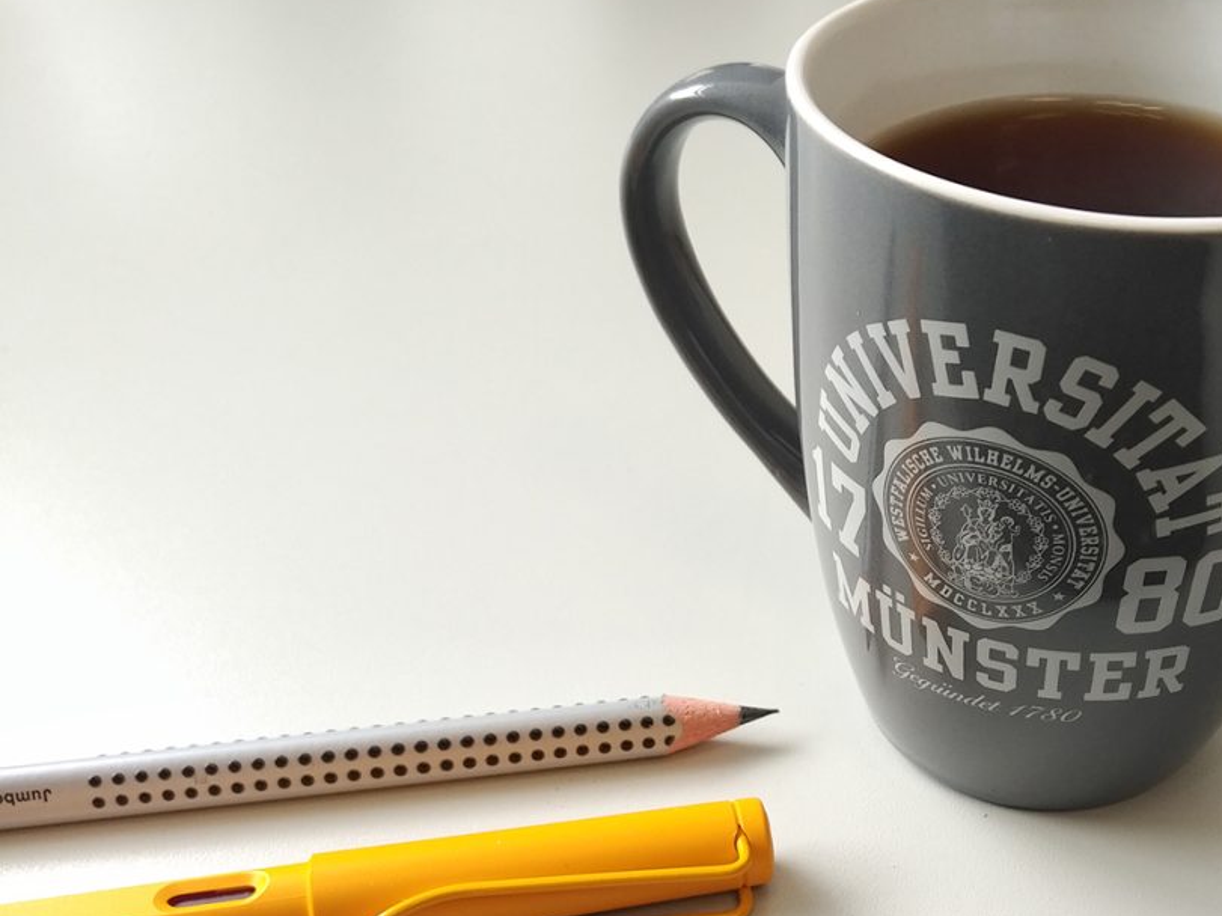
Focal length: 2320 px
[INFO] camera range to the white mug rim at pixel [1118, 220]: 27.1 cm.
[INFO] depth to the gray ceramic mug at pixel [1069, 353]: 28.0 cm.
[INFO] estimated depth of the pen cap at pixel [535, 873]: 31.7 cm.
